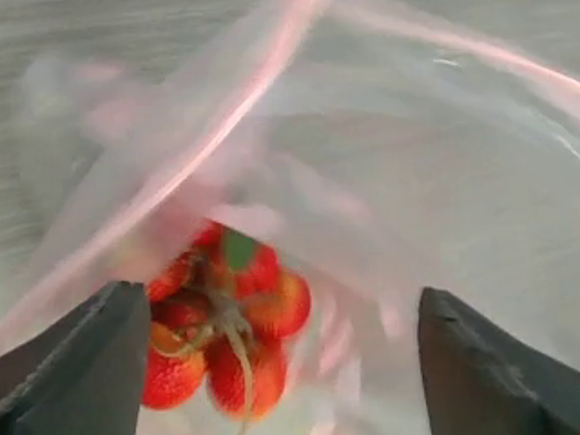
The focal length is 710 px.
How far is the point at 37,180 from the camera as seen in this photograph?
0.376 metres

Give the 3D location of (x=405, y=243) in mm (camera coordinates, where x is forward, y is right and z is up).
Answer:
(488, 79, -18)

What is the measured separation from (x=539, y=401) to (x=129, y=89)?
13.68 inches

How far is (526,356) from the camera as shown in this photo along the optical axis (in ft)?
0.335

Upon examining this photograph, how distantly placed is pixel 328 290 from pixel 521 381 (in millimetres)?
370

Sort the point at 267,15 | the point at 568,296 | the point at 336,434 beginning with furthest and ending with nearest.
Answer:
the point at 568,296
the point at 336,434
the point at 267,15

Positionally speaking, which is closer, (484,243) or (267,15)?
(267,15)

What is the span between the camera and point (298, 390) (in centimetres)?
45.7

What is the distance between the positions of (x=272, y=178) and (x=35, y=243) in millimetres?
143

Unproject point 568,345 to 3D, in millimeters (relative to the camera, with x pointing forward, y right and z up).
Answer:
(573, 225, -104)

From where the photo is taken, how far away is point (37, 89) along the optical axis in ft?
1.228

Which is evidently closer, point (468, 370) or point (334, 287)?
point (468, 370)

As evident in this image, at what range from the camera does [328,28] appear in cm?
45.4

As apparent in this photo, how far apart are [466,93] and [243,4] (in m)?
0.178

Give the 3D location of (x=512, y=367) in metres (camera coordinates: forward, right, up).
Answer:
(0.098, 0.031, -0.021)

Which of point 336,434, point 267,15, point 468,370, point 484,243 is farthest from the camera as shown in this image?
point 484,243

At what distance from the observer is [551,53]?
548 millimetres

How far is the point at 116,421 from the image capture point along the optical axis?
11.9 cm

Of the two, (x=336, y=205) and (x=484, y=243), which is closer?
(x=336, y=205)

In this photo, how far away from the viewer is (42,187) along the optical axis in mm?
378

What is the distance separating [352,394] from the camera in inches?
18.77

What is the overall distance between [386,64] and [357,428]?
0.803ft

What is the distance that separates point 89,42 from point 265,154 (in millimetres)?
120
